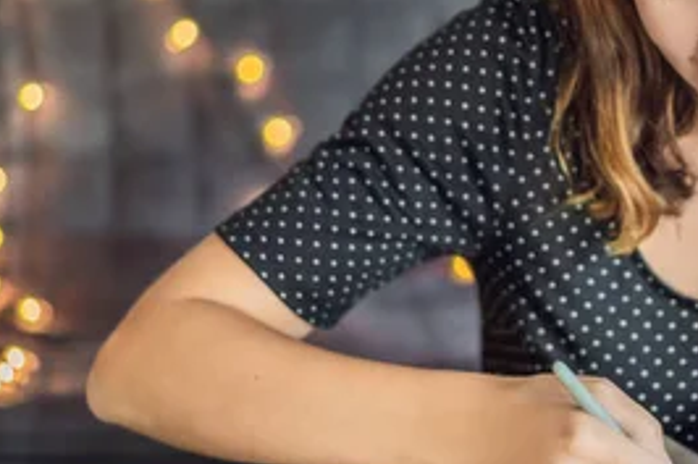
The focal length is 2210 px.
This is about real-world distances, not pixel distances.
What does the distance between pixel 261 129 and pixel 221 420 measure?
120cm

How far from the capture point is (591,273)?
142 cm

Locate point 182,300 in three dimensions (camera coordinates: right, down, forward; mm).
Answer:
(-98, 40, 1318)

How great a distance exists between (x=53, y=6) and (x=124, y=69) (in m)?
0.10

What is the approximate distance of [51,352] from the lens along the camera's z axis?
7.04ft

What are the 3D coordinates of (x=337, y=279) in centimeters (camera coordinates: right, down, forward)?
(-1, 3, 137)

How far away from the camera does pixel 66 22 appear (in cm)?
241

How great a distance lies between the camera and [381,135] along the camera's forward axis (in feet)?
4.59

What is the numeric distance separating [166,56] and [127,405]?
1154mm

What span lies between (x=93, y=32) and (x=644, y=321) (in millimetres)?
1136

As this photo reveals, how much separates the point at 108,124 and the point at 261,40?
19cm

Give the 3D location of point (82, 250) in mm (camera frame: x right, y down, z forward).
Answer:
(-283, 20, 2382)

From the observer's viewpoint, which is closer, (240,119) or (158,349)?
(158,349)

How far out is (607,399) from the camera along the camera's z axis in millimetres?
1123

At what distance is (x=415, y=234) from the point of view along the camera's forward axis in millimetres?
1415

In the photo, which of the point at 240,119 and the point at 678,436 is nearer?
the point at 678,436

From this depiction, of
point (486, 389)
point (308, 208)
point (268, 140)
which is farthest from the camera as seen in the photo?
point (268, 140)

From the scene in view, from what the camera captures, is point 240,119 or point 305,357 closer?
point 305,357

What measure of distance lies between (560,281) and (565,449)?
0.38m

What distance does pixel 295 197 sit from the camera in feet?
4.49

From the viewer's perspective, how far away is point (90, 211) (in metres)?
2.41

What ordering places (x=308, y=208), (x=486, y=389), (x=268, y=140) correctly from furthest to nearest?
(x=268, y=140) → (x=308, y=208) → (x=486, y=389)

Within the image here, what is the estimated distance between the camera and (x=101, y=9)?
2413 mm
